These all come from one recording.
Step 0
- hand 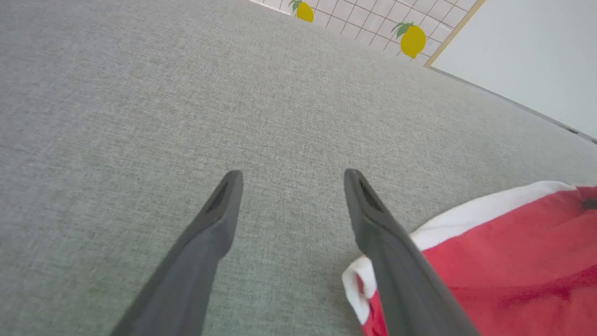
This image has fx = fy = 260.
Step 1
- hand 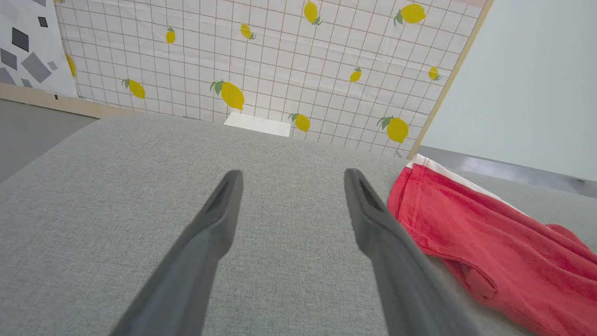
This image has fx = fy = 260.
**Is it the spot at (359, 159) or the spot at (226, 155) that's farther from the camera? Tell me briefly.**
The spot at (359, 159) is the more distant one.

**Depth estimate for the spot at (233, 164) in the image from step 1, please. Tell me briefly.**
Somewhere near 12.2 inches.

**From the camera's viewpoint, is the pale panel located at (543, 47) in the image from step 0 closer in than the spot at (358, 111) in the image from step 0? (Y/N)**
N

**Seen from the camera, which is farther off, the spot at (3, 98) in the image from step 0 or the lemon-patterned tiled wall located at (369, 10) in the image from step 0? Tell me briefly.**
That would be the lemon-patterned tiled wall located at (369, 10) in the image from step 0.

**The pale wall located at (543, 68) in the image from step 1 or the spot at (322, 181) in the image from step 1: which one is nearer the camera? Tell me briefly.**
The spot at (322, 181) in the image from step 1 sits closer.

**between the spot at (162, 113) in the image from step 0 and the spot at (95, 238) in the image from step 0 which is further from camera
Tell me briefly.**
The spot at (162, 113) in the image from step 0 lies farther out.

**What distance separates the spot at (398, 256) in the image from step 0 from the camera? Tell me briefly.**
Its depth is about 2.8 inches.

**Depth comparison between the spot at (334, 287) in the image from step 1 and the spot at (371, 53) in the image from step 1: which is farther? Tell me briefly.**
The spot at (371, 53) in the image from step 1 is further away.

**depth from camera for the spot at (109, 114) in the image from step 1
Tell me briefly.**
Roughly 35.1 inches.

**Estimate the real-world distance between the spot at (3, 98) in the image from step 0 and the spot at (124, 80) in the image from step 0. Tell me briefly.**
The distance is about 2.4 inches.

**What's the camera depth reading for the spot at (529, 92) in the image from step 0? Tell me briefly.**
42.7 inches from the camera.

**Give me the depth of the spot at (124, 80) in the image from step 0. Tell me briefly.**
6.0 inches from the camera.

